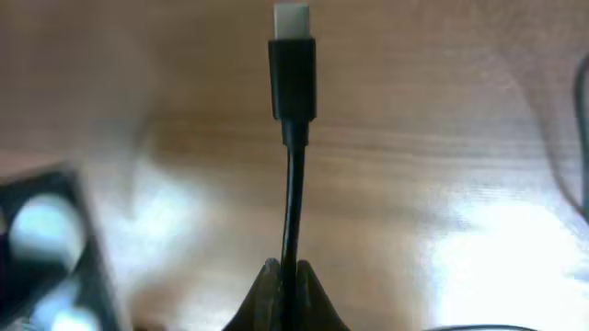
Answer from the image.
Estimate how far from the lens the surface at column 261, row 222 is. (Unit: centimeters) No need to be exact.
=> 33 centimeters
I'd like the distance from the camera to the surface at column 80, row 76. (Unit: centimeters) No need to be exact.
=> 32 centimeters
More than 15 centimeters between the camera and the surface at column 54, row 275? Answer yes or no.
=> yes
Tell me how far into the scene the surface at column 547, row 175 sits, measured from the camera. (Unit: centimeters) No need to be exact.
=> 24 centimeters
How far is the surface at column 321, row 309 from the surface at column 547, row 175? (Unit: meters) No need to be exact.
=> 0.27 meters
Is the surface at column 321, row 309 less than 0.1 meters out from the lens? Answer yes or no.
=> yes
